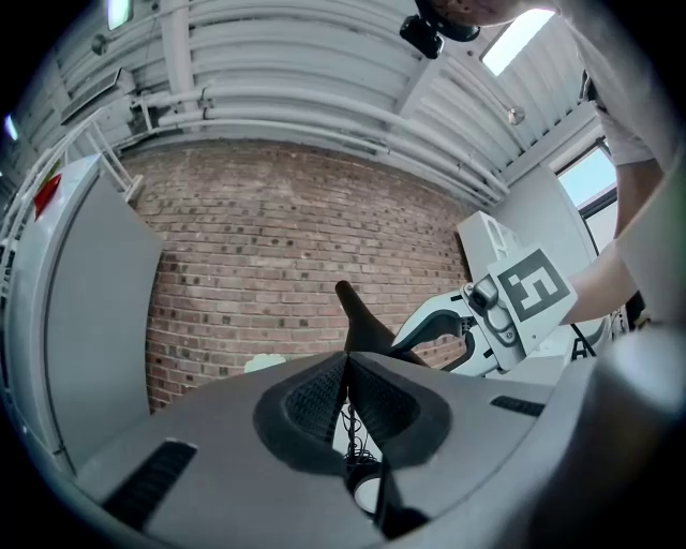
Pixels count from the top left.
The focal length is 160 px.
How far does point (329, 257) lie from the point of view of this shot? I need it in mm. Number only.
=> 876
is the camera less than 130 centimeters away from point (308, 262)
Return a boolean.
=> True
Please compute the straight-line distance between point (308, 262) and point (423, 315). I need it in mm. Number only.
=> 719
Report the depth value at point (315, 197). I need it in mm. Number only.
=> 979
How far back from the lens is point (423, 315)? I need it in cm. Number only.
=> 18.2
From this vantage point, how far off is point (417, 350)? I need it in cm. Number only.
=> 85.5
